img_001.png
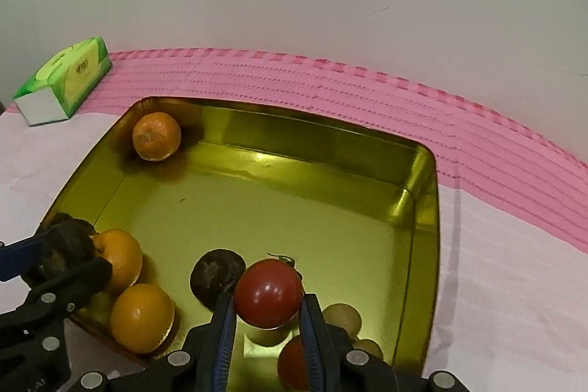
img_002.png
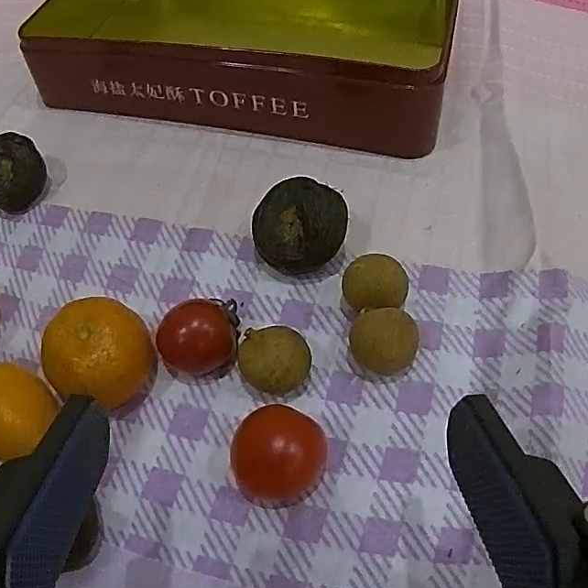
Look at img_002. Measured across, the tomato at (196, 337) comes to 3.1 centimeters.
